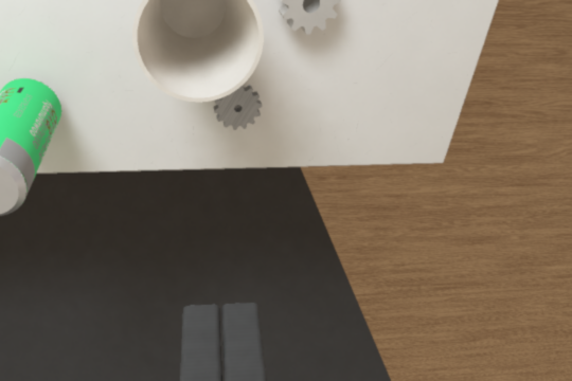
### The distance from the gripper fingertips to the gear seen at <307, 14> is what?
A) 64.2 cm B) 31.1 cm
B) 31.1 cm

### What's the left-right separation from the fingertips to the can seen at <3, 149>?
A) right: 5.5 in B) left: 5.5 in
B) left: 5.5 in

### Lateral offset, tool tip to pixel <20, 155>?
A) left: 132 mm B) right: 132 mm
A) left: 132 mm

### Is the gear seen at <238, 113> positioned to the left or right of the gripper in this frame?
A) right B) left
A) right

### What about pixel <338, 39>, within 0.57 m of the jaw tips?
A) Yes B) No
A) Yes

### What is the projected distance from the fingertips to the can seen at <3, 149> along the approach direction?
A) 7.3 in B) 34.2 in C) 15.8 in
A) 7.3 in

